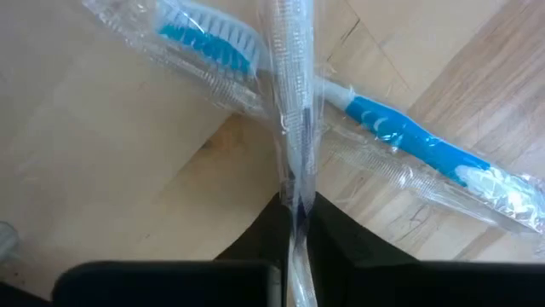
**Question:** For my depth test, please say which of the surface at (83,32) and the blue wrapped toothbrush @ (400,140) is the farther object.
**Answer:** The blue wrapped toothbrush @ (400,140).

**Question:** I need to know: is the surface at (272,37) over 0.06 m from the camera? Yes or no?
**Answer:** Yes.

**Question:** Depth of the surface at (517,46) from the viewer?
**Answer:** Roughly 0.099 m.

**Question:** From this vantage point, how far off is the surface at (445,231)?
**Answer:** Roughly 0.124 m.

**Question:** Depth of the surface at (13,131) from the viewer?
**Answer:** Roughly 0.082 m.

**Question:** depth of the surface at (495,64)
**Answer:** Roughly 0.100 m.

**Question:** I want to know how far the surface at (445,231) is from the blue wrapped toothbrush @ (400,140).
**Answer:** Roughly 0.055 m.

